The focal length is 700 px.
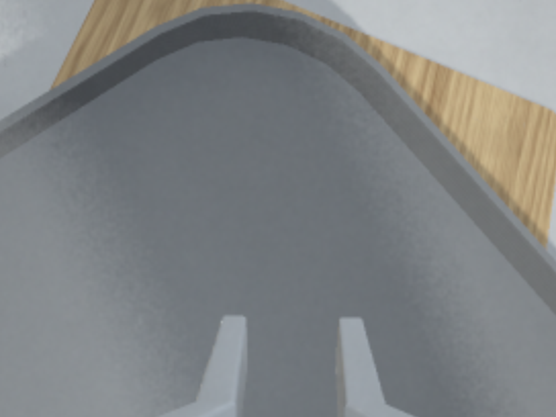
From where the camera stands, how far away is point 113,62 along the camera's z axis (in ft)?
0.847

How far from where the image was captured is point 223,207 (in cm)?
27.6

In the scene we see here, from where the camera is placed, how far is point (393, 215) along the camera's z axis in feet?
0.955

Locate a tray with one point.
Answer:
(115,319)

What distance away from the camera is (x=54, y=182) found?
0.264m

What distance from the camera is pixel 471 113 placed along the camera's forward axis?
31.7 centimetres

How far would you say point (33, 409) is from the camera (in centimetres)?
24.3
